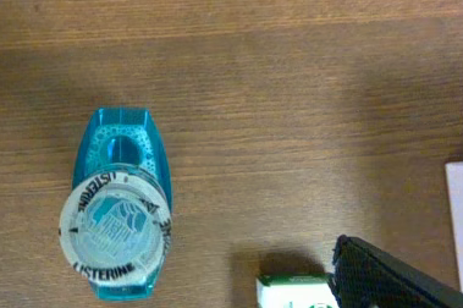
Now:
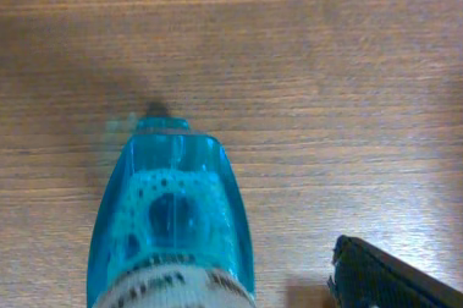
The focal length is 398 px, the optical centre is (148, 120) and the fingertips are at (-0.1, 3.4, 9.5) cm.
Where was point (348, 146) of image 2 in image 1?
[271, 140]
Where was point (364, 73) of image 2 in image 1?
[279, 86]
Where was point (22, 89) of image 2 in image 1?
[20, 104]
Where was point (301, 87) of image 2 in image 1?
[232, 97]
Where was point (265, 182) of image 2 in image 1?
[210, 170]
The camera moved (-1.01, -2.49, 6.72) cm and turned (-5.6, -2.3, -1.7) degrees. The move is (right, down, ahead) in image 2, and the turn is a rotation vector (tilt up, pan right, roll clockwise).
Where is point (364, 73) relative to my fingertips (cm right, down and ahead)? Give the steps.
Same point in image 1: (279, 86)
Lens distortion: small
Corrected for the turn = (279, 86) rotated by (5.6, 2.3, 1.7) degrees = (300, 50)
Disparity in x = 300 - 364 = -64 px
Pixels from centre = 300 - 148 = 152 px
Depth = (focal length * move right - pixels from centre * move ahead) / disparity = (398 * (-1.01) - 152 * 6.72) / (-64) = (-401.98 - 1021.44) / (-64) = -1423.42 / (-64) = 22.2 cm
Right of the camera: about 12.2 cm
Down from the camera: about -2.6 cm
From the fingertips = (right, down, depth) - fingertips = (12.2, -2.6, 22.2) - (-0.1, 3.4, 9.5) = (12.3, -6.0, 12.7) cm
Between the fingers? no
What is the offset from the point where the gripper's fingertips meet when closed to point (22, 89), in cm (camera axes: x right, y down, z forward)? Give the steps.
Same point in image 1: (20, 104)
Lens distortion: small
Corrected for the turn = (20, 104) rotated by (5.6, 2.3, 1.7) degrees = (37, 62)
Disparity in y = 62 - 89 = -27 px
Pixels from centre = 62 - 120 = -58 px
Depth = (focal length * move down - pixels from centre * move ahead) / disparity = (398 * (-2.49) - (-58) * 6.72) / (-27) = (-991.02 - (-389.76)) / (-27) = -601.26 / (-27) = 22.3 cm
Right of the camera = (x - centre x) * depth / focal length = (22 - 148) * 22.3 / 398 = -7.1 cm
Down from the camera = (y - centre y) * depth / focal length = (89 - 120) * 22.3 / 398 = -1.7 cm
From the fingertips = (right, down, depth) - fingertips = (-7.1, -1.7, 22.3) - (-0.1, 3.4, 9.5) = (-7.0, -5.1, 12.8) cm
Between the fingers? no
